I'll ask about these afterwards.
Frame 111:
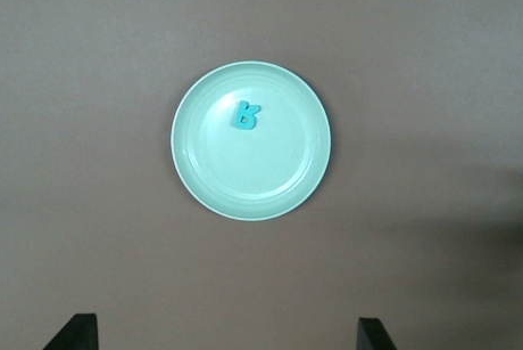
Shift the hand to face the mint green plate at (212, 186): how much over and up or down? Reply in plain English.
Correction is 0.048m left and 0.008m up.
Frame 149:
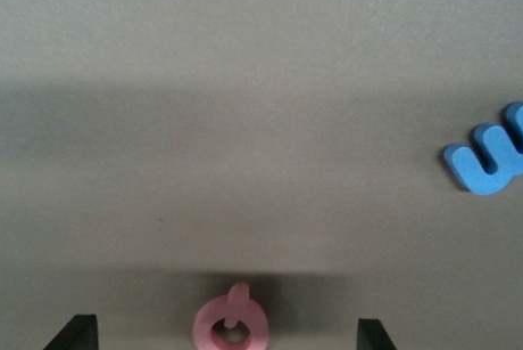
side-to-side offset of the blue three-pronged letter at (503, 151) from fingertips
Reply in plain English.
0.104m right, more or less.
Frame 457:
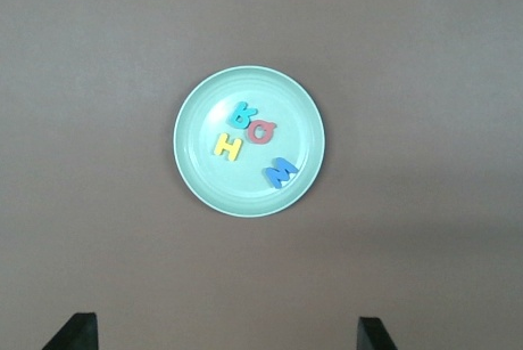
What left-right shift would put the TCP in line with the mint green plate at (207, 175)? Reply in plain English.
Probably 0.057m left.
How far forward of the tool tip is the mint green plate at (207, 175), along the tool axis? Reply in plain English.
Roughly 0.444m.
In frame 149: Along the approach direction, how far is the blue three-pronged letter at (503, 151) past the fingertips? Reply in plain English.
0.008m.
